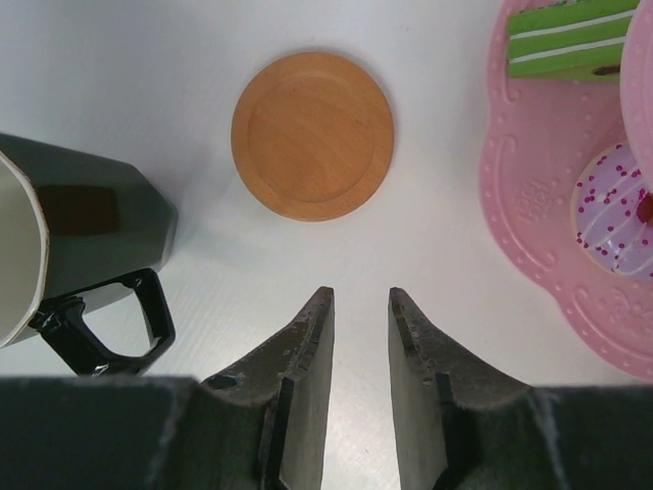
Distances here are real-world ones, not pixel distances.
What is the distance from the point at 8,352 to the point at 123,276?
144 millimetres

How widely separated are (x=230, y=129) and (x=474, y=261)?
0.508ft

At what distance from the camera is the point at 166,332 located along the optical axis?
0.205 metres

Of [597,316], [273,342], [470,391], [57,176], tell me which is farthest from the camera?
[597,316]

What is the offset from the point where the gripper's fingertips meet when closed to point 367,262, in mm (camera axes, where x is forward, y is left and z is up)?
(96, -11, 7)

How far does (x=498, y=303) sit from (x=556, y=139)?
9.2 cm

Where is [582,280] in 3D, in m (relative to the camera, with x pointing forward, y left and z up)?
(0.216, -0.132, -0.018)

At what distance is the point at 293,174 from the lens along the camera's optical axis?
24.3 cm

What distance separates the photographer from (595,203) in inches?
7.54

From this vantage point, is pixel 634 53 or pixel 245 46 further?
pixel 245 46

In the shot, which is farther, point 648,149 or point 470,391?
point 648,149

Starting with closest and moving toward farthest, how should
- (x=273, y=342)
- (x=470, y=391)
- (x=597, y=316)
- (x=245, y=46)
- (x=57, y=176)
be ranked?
(x=470, y=391) < (x=273, y=342) < (x=57, y=176) < (x=597, y=316) < (x=245, y=46)

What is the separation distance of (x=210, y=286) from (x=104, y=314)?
7.1 cm

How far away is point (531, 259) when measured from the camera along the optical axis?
8.48 inches

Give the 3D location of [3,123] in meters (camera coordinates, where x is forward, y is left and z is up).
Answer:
(0.279, 0.192, 0.073)

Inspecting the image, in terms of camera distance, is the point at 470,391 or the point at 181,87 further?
the point at 181,87

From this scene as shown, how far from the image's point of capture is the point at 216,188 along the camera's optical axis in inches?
10.14

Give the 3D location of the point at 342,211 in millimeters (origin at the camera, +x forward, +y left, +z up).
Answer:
(241, -9, 18)

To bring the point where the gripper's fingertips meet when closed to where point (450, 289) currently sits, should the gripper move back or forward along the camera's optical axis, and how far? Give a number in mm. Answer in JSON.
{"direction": "forward", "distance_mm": 89}

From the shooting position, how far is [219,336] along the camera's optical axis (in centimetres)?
26.6

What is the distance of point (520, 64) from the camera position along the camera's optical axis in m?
0.199

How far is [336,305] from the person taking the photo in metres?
0.251

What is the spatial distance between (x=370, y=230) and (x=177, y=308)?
12.5cm

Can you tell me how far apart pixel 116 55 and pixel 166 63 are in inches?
1.21

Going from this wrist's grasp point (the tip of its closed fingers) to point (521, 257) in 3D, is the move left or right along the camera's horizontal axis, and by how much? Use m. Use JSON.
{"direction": "right", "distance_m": 0.086}

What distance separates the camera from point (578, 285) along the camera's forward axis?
216 mm

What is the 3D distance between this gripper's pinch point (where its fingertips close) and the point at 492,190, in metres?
0.105
